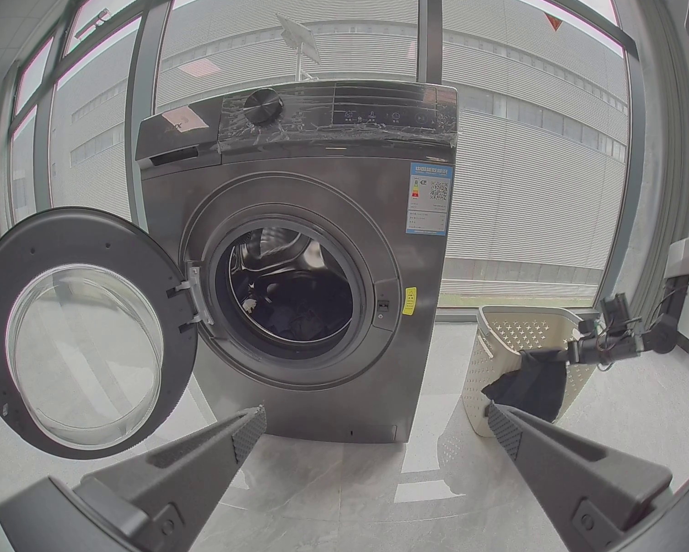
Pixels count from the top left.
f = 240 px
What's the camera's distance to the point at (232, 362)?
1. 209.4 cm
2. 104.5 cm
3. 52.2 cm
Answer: 3. 52.2 cm
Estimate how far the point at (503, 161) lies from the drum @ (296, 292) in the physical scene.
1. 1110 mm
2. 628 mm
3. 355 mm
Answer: 1. 1110 mm
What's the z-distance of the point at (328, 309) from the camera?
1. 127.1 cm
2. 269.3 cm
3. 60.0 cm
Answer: 3. 60.0 cm
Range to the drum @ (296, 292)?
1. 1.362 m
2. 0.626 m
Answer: 2. 0.626 m
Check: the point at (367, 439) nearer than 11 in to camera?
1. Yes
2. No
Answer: 2. No
